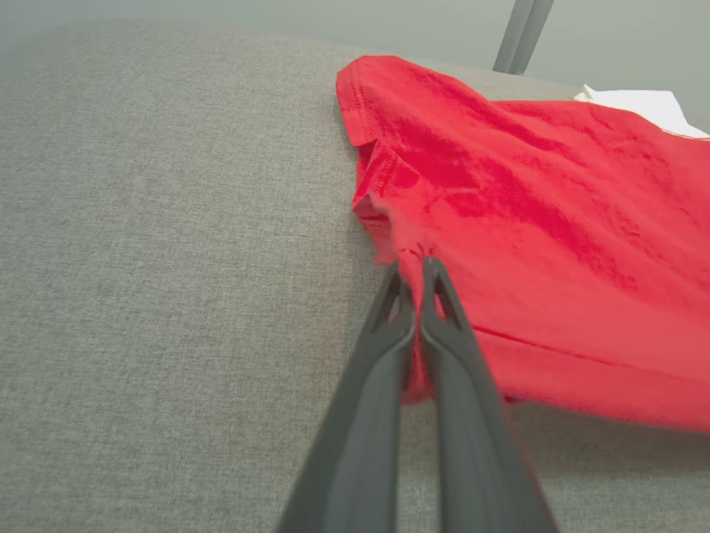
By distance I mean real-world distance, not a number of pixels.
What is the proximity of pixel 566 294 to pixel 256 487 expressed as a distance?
0.172m

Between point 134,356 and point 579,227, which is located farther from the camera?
point 579,227

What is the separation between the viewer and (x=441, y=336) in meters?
0.078

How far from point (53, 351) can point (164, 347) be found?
0.152ft

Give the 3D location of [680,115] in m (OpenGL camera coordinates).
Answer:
(0.350, 0.162, -0.381)

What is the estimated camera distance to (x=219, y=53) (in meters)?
0.369

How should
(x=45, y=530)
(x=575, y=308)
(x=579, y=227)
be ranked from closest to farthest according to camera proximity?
1. (x=45, y=530)
2. (x=575, y=308)
3. (x=579, y=227)

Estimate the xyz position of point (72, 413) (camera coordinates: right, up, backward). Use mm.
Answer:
(-116, -60, -179)

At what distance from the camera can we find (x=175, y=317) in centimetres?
20.4

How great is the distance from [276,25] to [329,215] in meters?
0.594

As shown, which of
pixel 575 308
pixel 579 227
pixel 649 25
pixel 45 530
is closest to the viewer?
pixel 45 530

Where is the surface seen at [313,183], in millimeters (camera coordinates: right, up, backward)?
(-26, 54, -262)

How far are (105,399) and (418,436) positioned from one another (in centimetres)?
13.4

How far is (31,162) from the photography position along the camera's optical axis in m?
0.262

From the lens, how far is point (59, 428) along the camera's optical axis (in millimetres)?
176

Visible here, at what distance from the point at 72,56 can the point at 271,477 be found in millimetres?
381

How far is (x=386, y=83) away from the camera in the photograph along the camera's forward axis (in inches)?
11.58

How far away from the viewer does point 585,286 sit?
0.707ft

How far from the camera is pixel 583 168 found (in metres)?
0.285

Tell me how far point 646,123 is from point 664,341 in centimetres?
23.5

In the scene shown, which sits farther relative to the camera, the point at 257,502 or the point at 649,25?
the point at 649,25

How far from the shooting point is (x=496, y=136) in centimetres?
28.9
